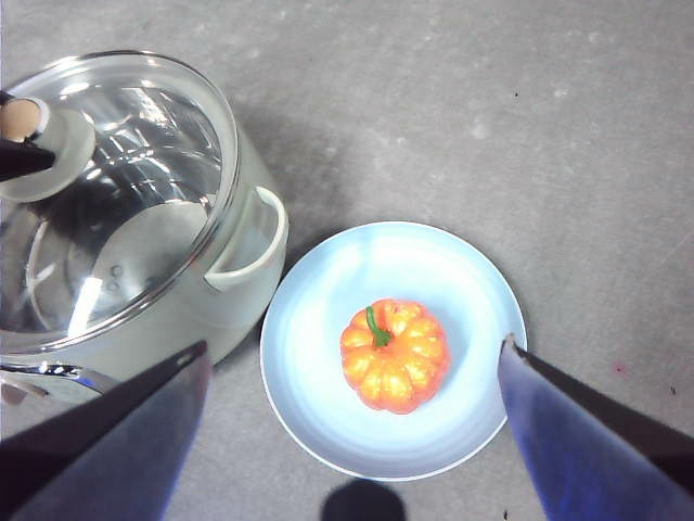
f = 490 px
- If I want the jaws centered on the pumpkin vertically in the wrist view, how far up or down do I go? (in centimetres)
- down 10.7 centimeters
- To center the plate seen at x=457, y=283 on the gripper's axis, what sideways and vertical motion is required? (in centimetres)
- right 8.4 centimeters; down 9.1 centimeters
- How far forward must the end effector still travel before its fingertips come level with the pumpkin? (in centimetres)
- roughly 16.8 centimeters
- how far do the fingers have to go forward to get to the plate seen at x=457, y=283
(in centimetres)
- roughly 25.0 centimeters
